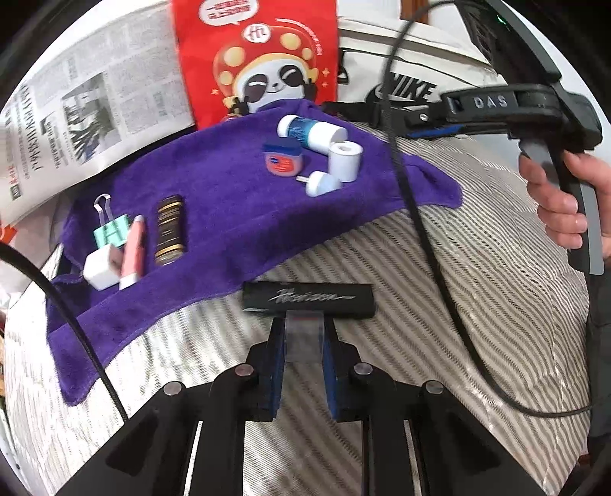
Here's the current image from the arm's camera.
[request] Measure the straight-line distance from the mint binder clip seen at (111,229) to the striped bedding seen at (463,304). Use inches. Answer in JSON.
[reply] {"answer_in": 11.6}
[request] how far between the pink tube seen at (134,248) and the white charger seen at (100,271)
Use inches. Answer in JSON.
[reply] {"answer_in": 1.4}
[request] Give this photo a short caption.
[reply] Gripper reaching a small dark box
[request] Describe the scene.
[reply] A gripper's black jaws are at a dark box with white script lettering, on striped fabric. Behind it, a purple cloth holds small items such as a mint binder clip, a pink-and-white object and little containers. A newspaper, a red panda bag and a white Nike item sit at the back, while a hand at the right holds another black device.
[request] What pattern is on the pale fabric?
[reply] Thin wavy grey stripes
